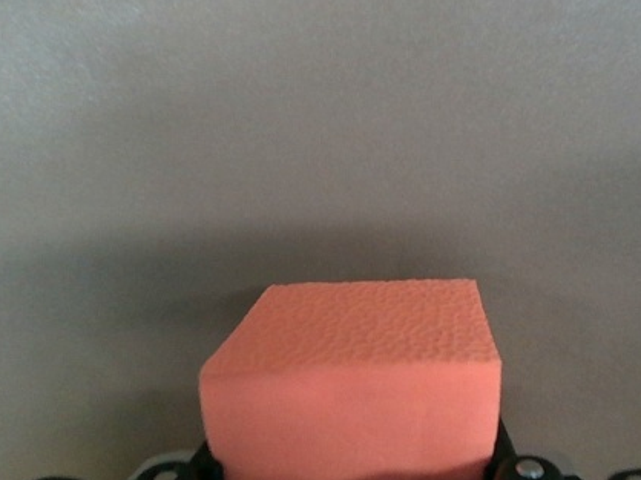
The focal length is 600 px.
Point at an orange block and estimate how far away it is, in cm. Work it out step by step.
Position in the image: (351, 393)
Edge pixels: (204, 420), (497, 420)
Size in pixels = 497 - 204 = 293 px
Actual size ≈ 6.0 cm
Depth = focal length · actual size / size in pixels = 600 · 6.0 / 293 = 12.3 cm
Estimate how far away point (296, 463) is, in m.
0.123
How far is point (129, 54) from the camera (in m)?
0.187
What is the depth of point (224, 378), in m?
0.118
